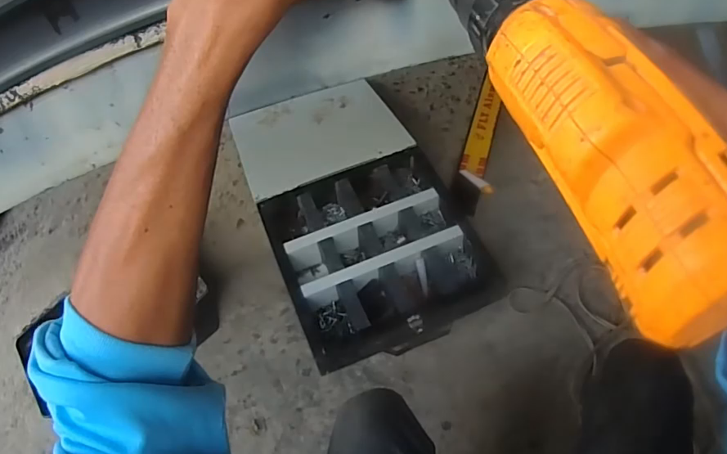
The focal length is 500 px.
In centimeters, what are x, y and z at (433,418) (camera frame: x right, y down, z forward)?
(12.7, 35.0, 86.8)

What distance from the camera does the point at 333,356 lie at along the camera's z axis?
34.61 inches

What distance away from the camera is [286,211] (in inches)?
42.80

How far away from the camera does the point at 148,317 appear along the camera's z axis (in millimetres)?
220

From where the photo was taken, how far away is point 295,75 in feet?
1.029

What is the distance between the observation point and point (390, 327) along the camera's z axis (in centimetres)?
91.5

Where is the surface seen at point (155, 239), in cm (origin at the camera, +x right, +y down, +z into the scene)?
(-9.3, 0.4, 21.0)

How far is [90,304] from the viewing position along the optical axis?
0.213 metres

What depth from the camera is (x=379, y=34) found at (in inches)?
12.16

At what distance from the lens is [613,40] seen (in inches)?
5.17

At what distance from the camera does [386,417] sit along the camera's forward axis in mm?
608
